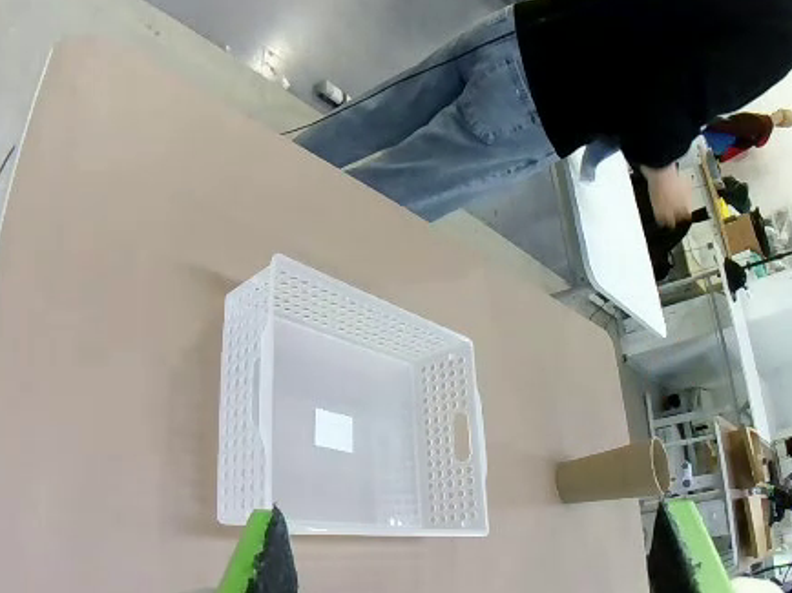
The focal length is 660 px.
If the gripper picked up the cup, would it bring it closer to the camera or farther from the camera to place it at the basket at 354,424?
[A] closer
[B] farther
A
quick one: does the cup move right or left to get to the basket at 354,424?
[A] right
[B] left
B
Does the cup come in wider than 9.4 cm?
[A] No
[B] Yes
A
